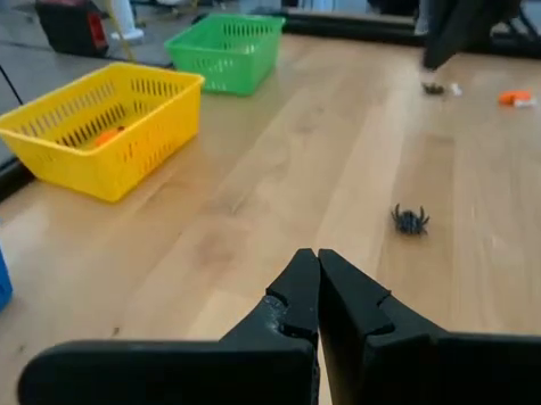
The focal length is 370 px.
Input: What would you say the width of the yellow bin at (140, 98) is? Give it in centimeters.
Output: ~15.6 cm
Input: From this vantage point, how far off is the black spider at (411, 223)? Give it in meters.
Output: ~0.270 m
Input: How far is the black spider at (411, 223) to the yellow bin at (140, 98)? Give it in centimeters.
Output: ~29.7 cm
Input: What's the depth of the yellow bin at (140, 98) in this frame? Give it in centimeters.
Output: ~38.6 cm
